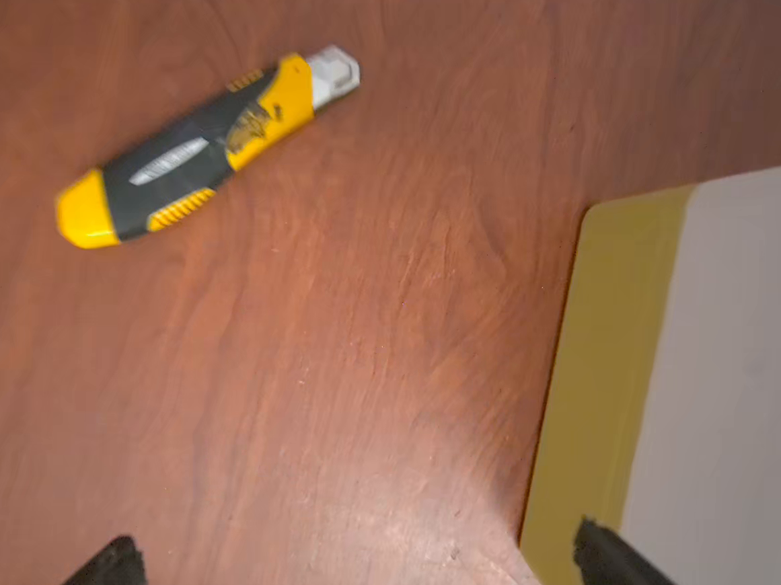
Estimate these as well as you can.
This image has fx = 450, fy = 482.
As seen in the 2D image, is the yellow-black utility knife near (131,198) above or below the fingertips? above
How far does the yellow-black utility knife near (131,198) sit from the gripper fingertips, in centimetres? 18.6 cm
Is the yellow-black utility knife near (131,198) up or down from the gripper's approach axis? up
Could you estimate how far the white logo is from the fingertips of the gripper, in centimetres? 18.6 cm
